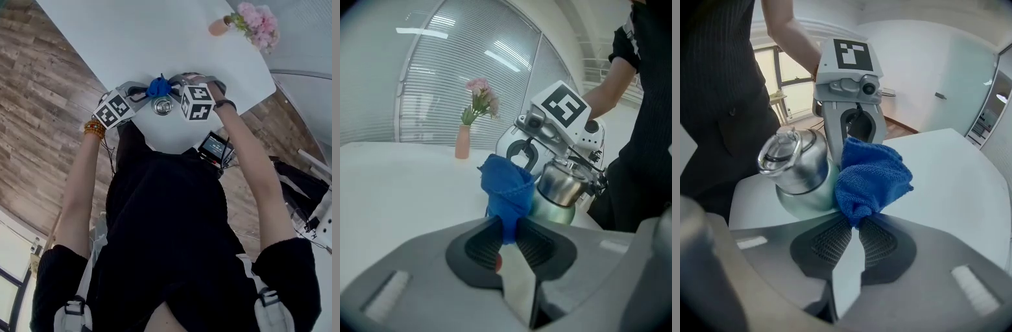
Operator: Determine whether the cloth at x=872, y=178 is positioned farther from the camera than the surface at x=806, y=84.
Options: Yes | No
Robot: No
Operator: Determine whether the surface at x=840, y=99 is positioned farther from the camera than the surface at x=938, y=99.
Options: Yes | No
Robot: No
Operator: Determine whether the surface at x=885, y=175 is positioned farther from the camera than the surface at x=802, y=122.
Options: Yes | No
Robot: No
Operator: Determine whether the surface at x=863, y=81 is positioned farther from the camera than the surface at x=781, y=220.
Options: No | Yes
Robot: No
